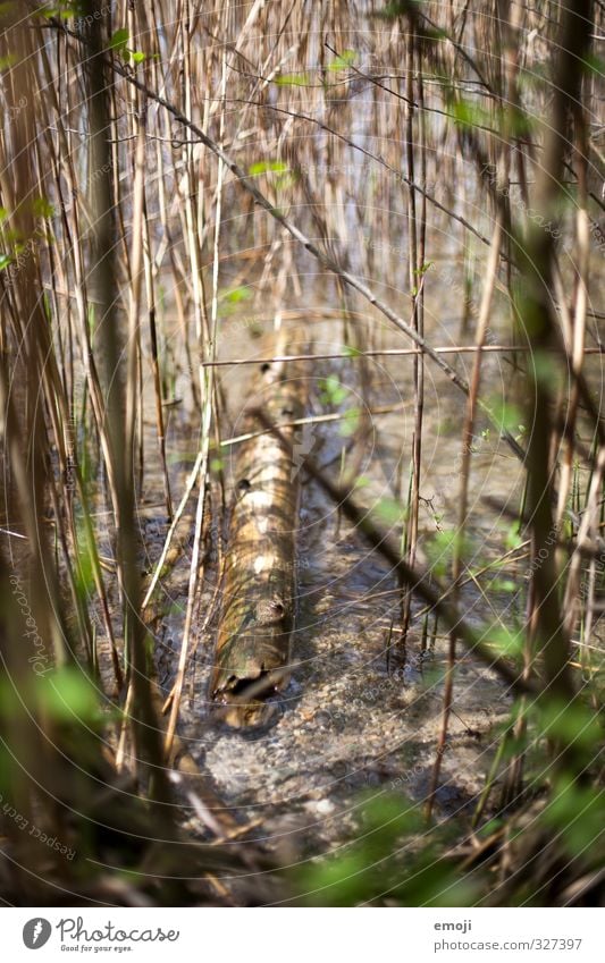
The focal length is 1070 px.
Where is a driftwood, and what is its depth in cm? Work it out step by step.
Position in the image: (261, 554)
Edges: (244, 724), (282, 336)
Size in pixels = √((282 − 244)² + (724 − 336)²) = 390 px
True size ≈ 95.0 cm
Distance from the camera = focal length × true size / size in pixels = 1070 × 95.0 / 390 = 260.6 cm
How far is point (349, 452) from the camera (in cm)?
339.4
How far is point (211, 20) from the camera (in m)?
2.262
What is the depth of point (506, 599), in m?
2.561
